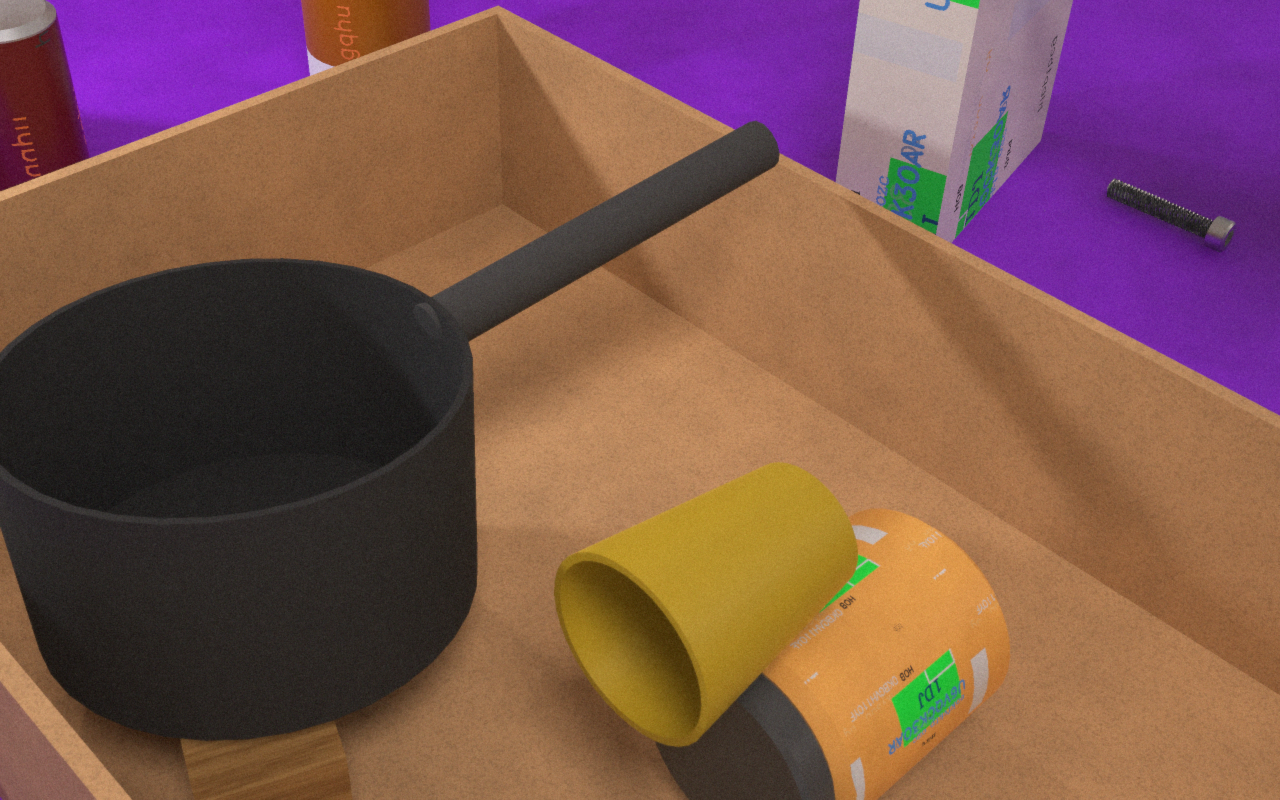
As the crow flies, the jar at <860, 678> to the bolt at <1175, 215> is 46.9 cm.
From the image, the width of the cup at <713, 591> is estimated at 6.0 cm.
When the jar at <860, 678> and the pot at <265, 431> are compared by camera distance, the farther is the pot.
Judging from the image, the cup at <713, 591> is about 9.9 cm long.
